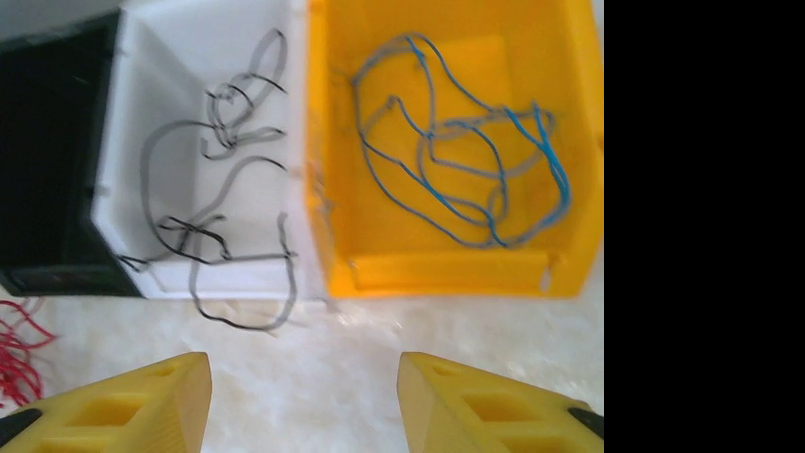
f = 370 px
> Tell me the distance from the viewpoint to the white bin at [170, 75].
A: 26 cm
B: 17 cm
A
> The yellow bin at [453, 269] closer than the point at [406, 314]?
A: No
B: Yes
B
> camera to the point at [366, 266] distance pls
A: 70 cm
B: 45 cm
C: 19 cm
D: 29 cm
C
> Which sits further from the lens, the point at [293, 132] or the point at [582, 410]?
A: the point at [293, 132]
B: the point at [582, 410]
A
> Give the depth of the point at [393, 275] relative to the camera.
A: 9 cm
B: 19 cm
B
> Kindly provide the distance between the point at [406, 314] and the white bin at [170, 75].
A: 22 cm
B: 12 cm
A
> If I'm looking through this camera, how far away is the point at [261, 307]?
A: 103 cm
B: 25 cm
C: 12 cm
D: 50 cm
B
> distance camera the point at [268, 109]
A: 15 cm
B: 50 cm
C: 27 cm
C
